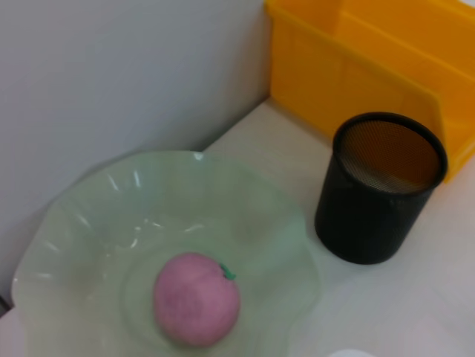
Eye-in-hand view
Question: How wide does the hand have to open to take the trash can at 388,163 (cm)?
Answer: The trash can at 388,163: about 7.9 centimeters.

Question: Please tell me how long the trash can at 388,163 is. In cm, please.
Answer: It comes to about 12.7 centimeters.

